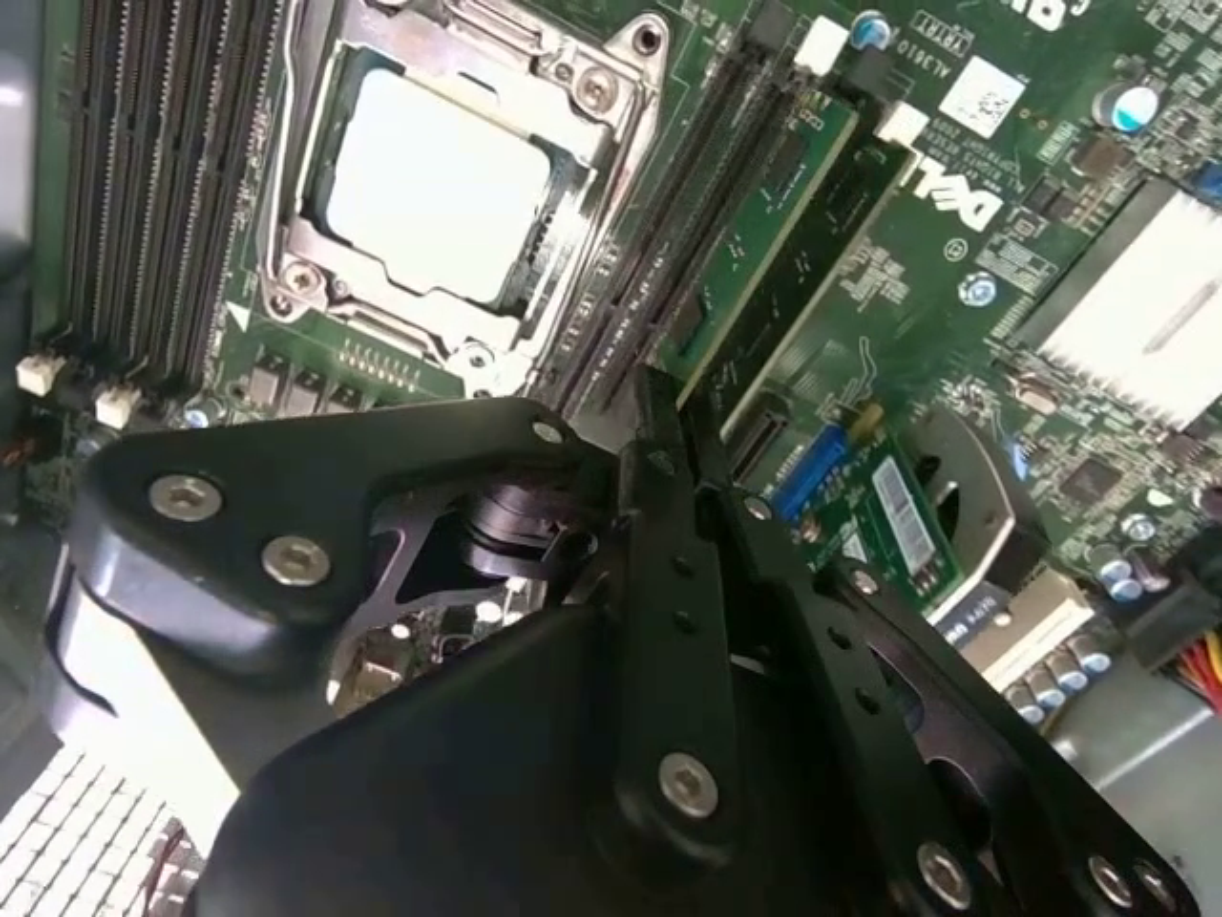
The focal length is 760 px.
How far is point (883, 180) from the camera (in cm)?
14.0
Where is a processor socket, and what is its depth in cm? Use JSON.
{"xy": [478, 138], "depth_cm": 16.0}
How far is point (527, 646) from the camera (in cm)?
8.2
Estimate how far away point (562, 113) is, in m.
0.158
